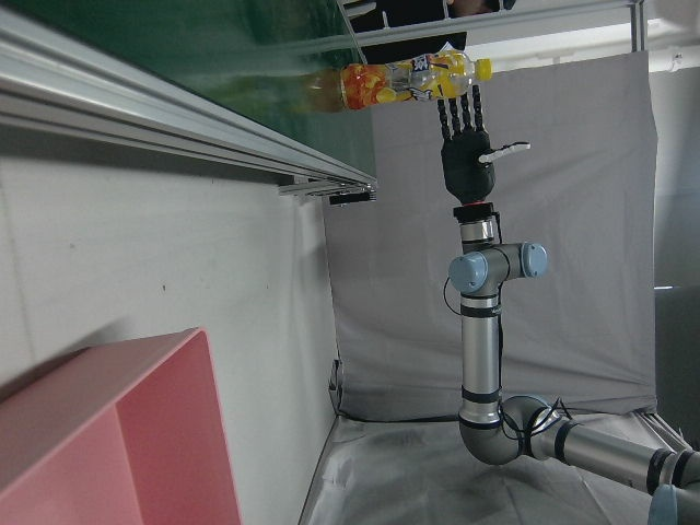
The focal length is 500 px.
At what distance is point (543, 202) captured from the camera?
4.692ft

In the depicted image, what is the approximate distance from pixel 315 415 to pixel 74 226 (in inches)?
35.45

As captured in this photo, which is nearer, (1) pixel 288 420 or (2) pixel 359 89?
(2) pixel 359 89

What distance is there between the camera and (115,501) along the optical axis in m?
0.464

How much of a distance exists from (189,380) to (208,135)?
280 millimetres

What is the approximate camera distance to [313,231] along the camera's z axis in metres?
1.370

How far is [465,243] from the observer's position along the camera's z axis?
111.1cm

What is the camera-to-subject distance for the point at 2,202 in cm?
36.9

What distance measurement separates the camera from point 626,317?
1446mm

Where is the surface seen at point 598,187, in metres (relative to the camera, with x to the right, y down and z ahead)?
(0.690, -0.207, 1.406)

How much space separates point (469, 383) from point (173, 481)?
709 mm

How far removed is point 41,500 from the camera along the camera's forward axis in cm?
37.8

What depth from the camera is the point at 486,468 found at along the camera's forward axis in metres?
1.240

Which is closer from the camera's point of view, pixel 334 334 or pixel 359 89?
pixel 359 89

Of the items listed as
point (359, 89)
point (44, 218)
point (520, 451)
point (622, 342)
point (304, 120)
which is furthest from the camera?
point (622, 342)

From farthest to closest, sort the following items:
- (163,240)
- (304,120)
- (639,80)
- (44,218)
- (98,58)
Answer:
(639,80) > (163,240) > (304,120) > (44,218) > (98,58)

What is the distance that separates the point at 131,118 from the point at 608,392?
1.598 metres

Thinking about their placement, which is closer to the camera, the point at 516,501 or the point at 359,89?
the point at 359,89

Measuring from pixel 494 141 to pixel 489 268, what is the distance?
0.568m

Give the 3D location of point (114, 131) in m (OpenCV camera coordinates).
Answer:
(-0.102, -0.056, 0.216)

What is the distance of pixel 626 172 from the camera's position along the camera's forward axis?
1.393 meters

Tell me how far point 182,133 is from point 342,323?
4.443ft

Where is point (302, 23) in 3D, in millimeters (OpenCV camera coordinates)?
(-51, -249, 526)
